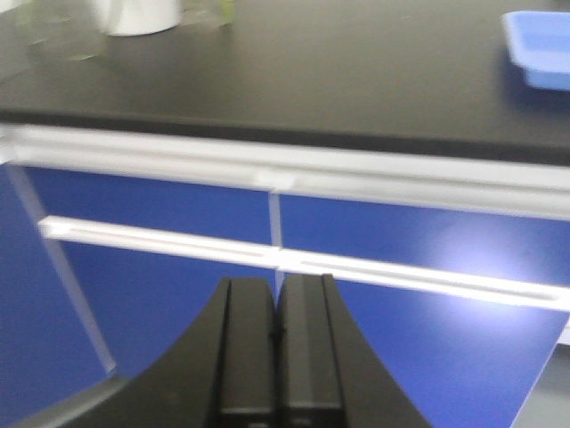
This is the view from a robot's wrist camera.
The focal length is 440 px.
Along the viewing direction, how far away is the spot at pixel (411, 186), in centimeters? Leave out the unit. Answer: 51.7
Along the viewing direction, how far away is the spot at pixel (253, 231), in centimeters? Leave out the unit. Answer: 63.4
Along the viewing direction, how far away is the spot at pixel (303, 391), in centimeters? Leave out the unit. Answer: 7.8
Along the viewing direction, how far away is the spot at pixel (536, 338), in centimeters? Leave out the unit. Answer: 60.6
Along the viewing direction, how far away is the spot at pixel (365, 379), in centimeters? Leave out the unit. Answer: 7.8
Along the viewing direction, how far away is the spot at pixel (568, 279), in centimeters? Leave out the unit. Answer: 54.3
